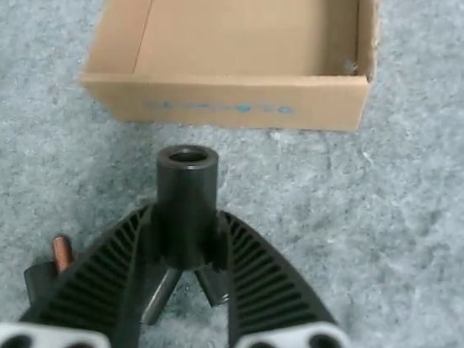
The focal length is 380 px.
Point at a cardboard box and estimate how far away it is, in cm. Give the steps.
Position in the image: (229, 101)
Edge pixels: (94, 38), (376, 38)
Span in pixels = 376 − 94 = 282 px
Physical span ≈ 15.3 cm
Depth = focal length × physical span / span in pixels = 380 × 15.3 / 282 = 20.6 cm
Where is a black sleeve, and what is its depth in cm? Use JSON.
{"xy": [186, 184], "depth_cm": 11.6}
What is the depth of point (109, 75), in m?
0.20
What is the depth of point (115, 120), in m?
0.26
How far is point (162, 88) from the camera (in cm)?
20.0
